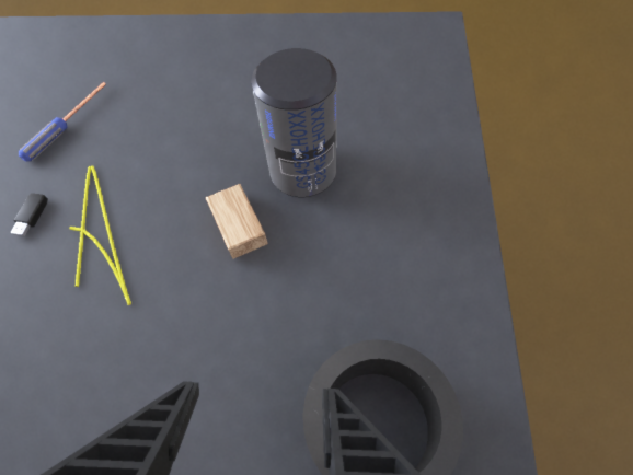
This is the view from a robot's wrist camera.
**How far is it from pixel [492, 213] over to the screwdriver at pixel [49, 132]? Give it in millimetres.**
The estimated distance from the screwdriver at pixel [49, 132] to pixel [492, 213] is 458 millimetres.

**Work out how far the can at pixel [298, 119] is from the plug at pixel [29, 213]. Give it in millimetres.**
The distance of the can at pixel [298, 119] from the plug at pixel [29, 213] is about 284 millimetres.

**Is it the screwdriver at pixel [49, 132] or pixel [11, 384] that's farther from the camera?**
Between the screwdriver at pixel [49, 132] and pixel [11, 384], the object deeper in the scene is the screwdriver at pixel [49, 132].

**Who is nearer to the camera, the plug at pixel [29, 213] or the can at pixel [298, 119]?**
Between the can at pixel [298, 119] and the plug at pixel [29, 213], the nearer to the camera turns out to be the can.

**Let me check the distance from pixel [11, 384] to the block at pixel [237, 221]. Give it in millimetres.**
The real-world distance between pixel [11, 384] and the block at pixel [237, 221] is approximately 225 millimetres.

**Estimate depth: pixel [35, 287]. Give it in millimetres.**
Pixel [35, 287] is at a depth of 396 millimetres.

**How far does the block at pixel [237, 221] lie from the point of view of this shot? Give it in millimetres.**
The range from the camera to the block at pixel [237, 221] is 398 millimetres.

